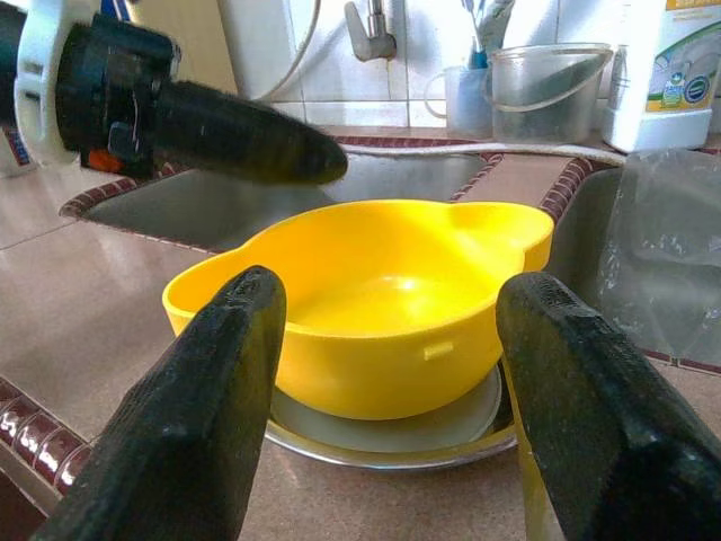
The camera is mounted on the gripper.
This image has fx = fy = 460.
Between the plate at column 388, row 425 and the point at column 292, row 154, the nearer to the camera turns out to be the plate at column 388, row 425.
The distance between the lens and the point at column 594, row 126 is forty-eight centimetres.
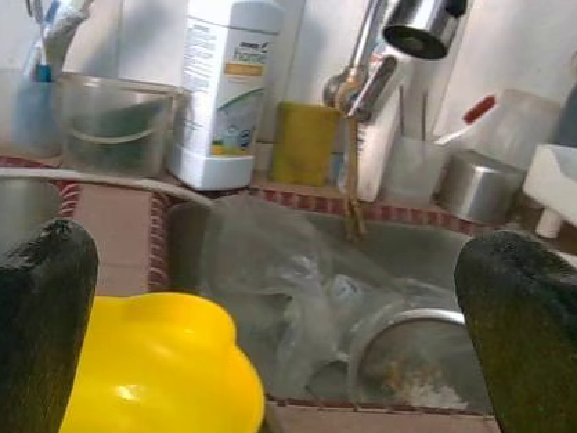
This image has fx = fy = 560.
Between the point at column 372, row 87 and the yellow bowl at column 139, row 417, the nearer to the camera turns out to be the yellow bowl at column 139, row 417.
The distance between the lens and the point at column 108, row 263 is thirty-nine centimetres.
